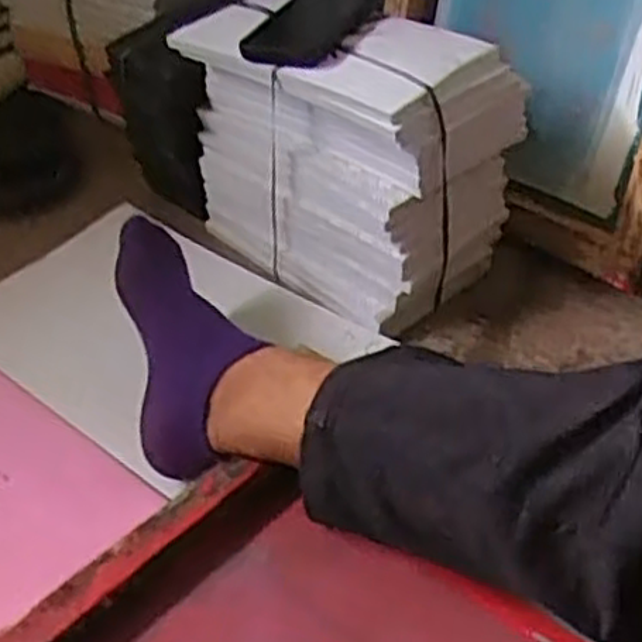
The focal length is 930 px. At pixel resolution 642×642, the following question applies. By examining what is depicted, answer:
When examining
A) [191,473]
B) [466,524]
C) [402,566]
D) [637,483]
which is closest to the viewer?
[637,483]

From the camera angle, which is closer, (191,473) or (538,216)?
(191,473)

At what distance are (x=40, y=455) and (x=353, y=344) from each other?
28.7 cm

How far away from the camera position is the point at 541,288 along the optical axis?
891 mm

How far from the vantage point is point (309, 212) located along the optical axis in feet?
2.90

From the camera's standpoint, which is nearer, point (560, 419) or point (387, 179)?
point (560, 419)

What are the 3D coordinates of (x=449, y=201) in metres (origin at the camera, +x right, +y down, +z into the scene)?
(0.116, -0.108, 0.831)

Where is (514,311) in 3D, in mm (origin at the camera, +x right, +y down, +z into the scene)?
(186, -10, 892)

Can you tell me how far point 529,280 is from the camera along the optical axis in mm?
890

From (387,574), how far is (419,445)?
11.1 cm

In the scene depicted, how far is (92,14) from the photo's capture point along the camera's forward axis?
1.11 m

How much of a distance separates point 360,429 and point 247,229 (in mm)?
378

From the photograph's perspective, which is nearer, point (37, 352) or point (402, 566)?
point (402, 566)

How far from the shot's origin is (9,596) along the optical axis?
0.70 metres

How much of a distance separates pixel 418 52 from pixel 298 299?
265mm

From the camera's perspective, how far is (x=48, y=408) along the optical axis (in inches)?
32.49

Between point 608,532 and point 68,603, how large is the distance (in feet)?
1.21

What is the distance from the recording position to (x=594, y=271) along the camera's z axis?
0.88 metres

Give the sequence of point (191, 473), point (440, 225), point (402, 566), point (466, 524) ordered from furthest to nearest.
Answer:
point (440, 225)
point (191, 473)
point (402, 566)
point (466, 524)

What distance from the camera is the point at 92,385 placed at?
809mm

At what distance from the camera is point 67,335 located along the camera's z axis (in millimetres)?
826

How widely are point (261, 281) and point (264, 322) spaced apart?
0.138 feet

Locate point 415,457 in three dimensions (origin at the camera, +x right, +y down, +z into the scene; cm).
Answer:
(6.2, 8.9, 61.5)
